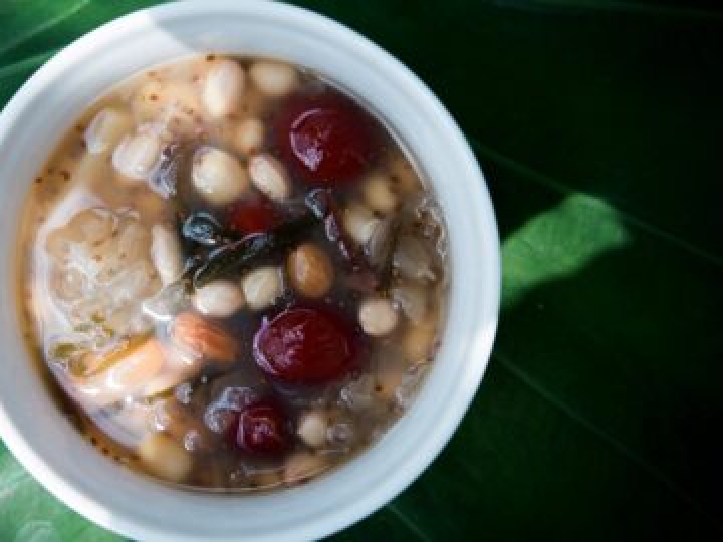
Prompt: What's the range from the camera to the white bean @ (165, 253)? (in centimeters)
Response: 35.7

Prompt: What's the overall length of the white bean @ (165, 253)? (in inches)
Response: 0.5

